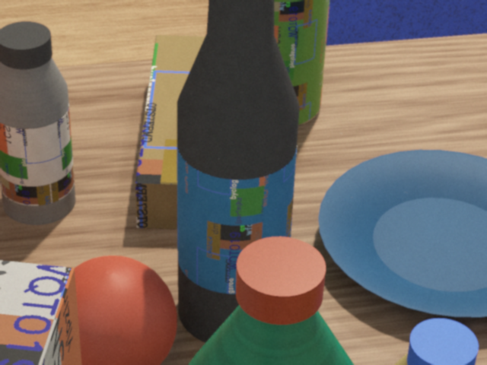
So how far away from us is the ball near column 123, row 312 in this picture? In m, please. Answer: Estimated at 0.600 m.
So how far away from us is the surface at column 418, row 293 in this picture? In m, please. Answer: Estimated at 0.687 m.
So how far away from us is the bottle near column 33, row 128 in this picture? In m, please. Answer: Estimated at 0.697 m.
